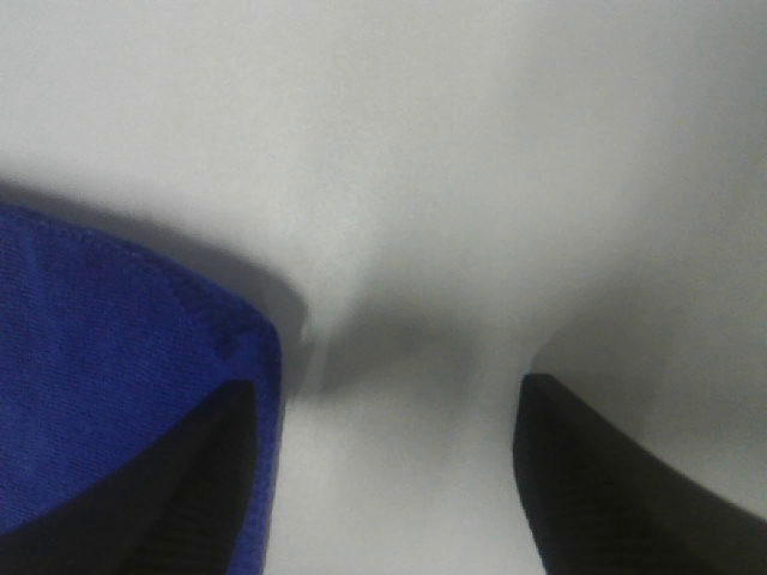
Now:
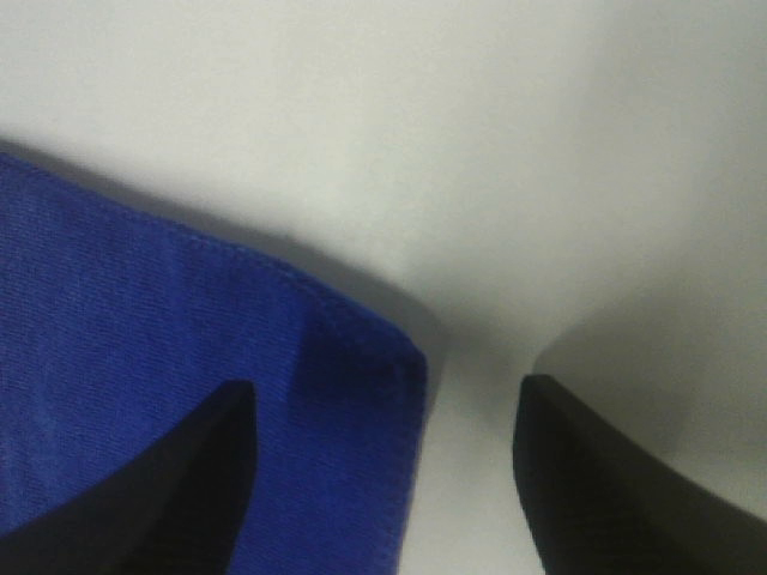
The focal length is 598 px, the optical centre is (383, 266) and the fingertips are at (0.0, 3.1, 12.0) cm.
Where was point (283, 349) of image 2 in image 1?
[145, 330]
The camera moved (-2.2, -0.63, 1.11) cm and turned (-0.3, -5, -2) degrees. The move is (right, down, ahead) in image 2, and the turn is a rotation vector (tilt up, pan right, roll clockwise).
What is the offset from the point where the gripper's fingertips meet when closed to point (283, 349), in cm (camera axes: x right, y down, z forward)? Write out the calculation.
In image 1: (145, 330)
Lens distortion: small
Corrected for the turn = (145, 330) rotated by (0.3, 5, 2) degrees = (202, 318)
Parallax in x = 202 − 283 = -81 px
Pixels from centre = 202 − 383 = -181 px
Depth = (focal length × move right − pixels from centre × move ahead) / parallax = (598 × (-2.2) − (-181) × 1.11) / (-81) = (-1315.6 − (-200.91)) / (-81) = -1114.69 / (-81) = 13.8 cm
Right of the camera = (x − centre x) × depth / focal length = (283 − 383) × 13.8 / 598 = -2.3 cm
Down from the camera = (y − centre y) × depth / focal length = (349 − 266) × 13.8 / 598 = 1.9 cm
From the fingertips = (right, down, depth) − fingertips = (-2.3, 1.9, 13.8) − (0.0, 3.1, 12.0) = (-2.3, -1.2, 1.8) cm
Between the fingers? no
